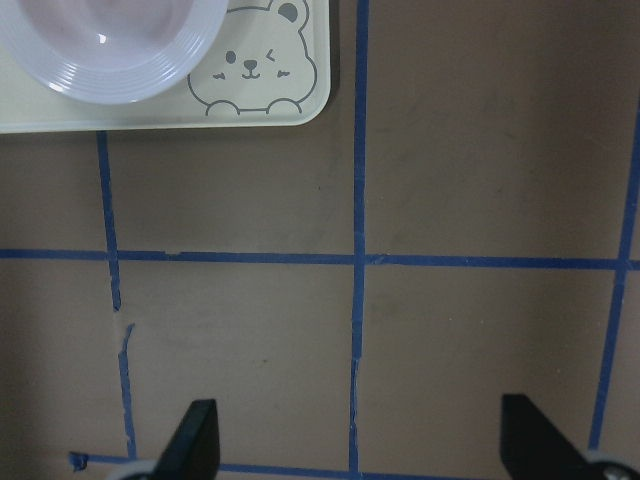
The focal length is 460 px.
camera to point (511, 60) distance pls
Measure in inches. Return JSON.
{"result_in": 15.3}
Camera-to-point (620, 461) range in inches? Return JSON.
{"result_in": 18.1}
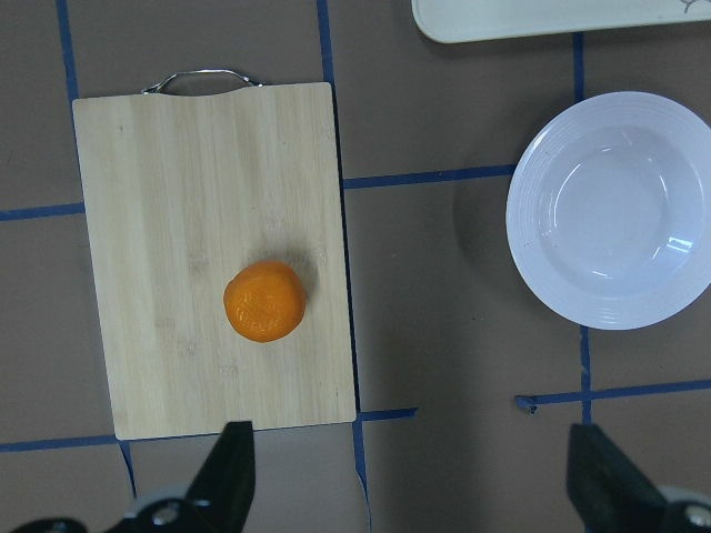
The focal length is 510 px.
camera to point (323, 480) distance pls
Measure in inches. Return JSON.
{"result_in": 21.3}
Camera-to-point (407, 130) range in inches? Return JSON.
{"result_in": 19.6}
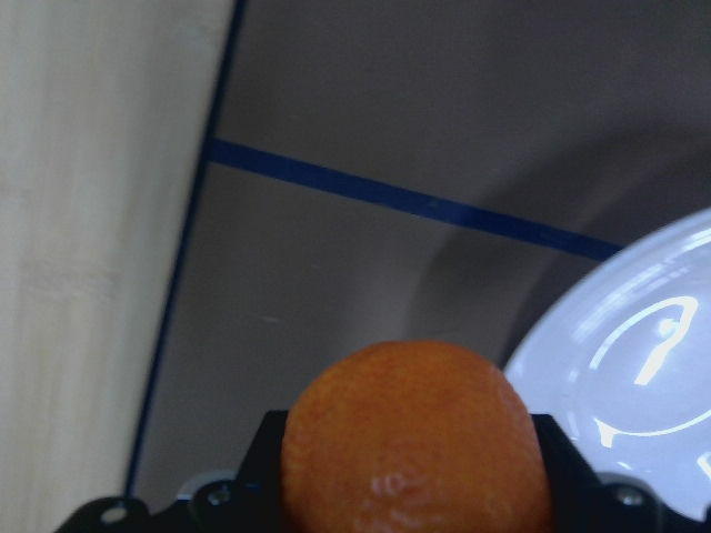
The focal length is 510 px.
camera to point (557, 126) distance pls
Measure in inches. Return JSON.
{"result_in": 8.6}
Camera-to-point (208, 328) range in inches? Return JSON.
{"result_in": 9.7}
